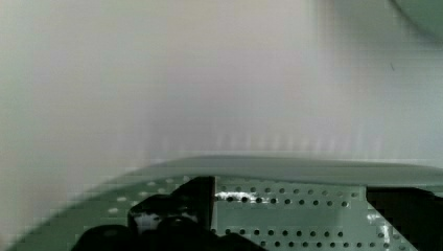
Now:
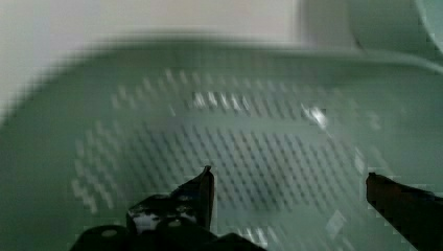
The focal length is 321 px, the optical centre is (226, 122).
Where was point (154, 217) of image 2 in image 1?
on the gripper
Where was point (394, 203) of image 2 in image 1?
on the gripper
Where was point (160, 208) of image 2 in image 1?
on the gripper
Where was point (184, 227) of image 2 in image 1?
on the gripper
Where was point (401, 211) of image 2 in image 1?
on the gripper
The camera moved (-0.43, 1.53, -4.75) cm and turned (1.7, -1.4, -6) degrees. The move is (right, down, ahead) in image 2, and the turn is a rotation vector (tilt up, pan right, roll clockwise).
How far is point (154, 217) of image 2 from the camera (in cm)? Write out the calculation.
Match in image 1: it moves with the camera, so can't triangulate
Depth ~ 10.6 cm
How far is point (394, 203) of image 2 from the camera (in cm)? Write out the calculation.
Match in image 1: it moves with the camera, so can't triangulate
Depth ~ 13.5 cm
